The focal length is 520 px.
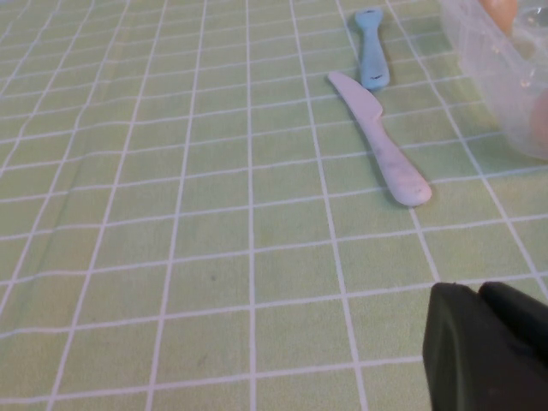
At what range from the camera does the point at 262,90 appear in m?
0.44

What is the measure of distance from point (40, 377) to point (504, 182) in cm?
27.9

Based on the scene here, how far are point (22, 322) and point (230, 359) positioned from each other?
12.4 cm

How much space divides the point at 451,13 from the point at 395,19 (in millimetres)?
100

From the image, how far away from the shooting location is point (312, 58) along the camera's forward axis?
473mm

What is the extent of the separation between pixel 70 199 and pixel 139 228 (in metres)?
0.07

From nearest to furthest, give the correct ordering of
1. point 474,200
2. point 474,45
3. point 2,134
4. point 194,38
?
point 474,200, point 474,45, point 2,134, point 194,38

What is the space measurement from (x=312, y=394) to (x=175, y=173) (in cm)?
19.7

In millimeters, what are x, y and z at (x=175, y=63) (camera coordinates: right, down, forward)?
(-96, -141, 503)

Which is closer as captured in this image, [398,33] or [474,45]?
[474,45]

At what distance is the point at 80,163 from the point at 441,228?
266 mm

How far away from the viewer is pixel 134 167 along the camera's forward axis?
1.266 ft

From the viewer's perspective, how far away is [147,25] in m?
0.58

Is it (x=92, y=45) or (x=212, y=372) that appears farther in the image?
(x=92, y=45)

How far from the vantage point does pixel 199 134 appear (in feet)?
1.33

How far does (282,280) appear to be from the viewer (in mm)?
285

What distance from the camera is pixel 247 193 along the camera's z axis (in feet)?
1.13

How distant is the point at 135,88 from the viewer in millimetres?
476

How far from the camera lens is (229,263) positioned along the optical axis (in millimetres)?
300

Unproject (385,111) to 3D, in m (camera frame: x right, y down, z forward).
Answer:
(0.082, -0.074, 0.392)

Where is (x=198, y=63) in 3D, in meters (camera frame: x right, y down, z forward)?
(-0.074, -0.140, 0.498)

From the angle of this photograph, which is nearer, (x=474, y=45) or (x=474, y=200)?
(x=474, y=200)

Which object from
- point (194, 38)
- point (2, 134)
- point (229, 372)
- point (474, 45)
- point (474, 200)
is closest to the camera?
point (229, 372)
